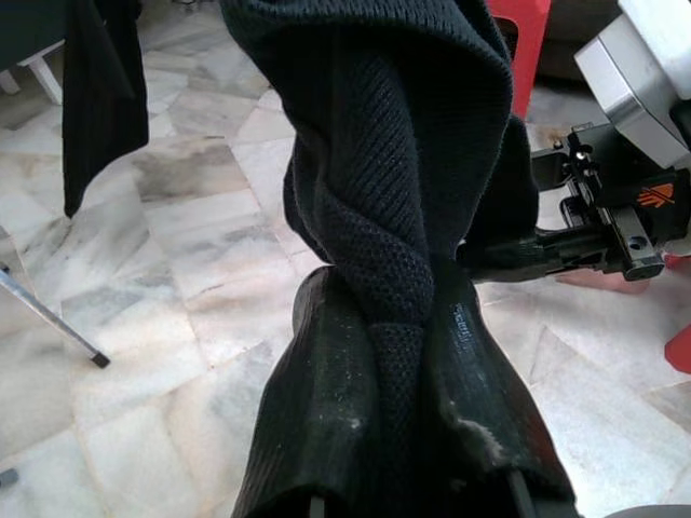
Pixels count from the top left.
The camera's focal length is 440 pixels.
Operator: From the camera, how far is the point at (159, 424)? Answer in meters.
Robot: Depth: 0.878 meters.
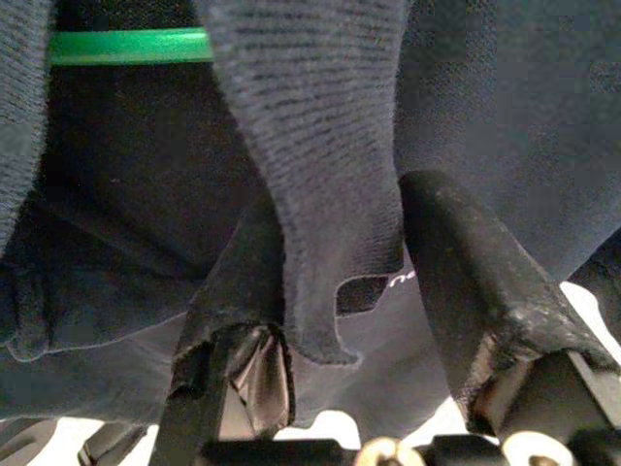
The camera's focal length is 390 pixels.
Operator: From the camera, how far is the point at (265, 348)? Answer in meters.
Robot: Depth: 0.061 meters.
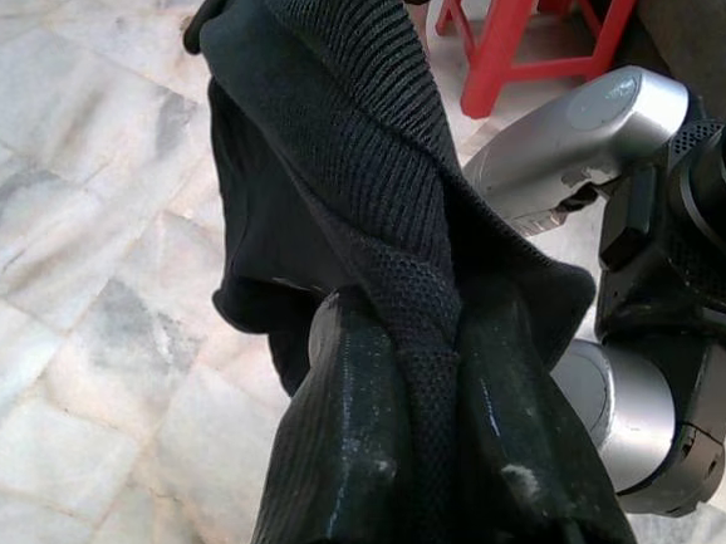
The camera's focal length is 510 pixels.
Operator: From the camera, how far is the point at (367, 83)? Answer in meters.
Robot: Depth: 0.077 meters.
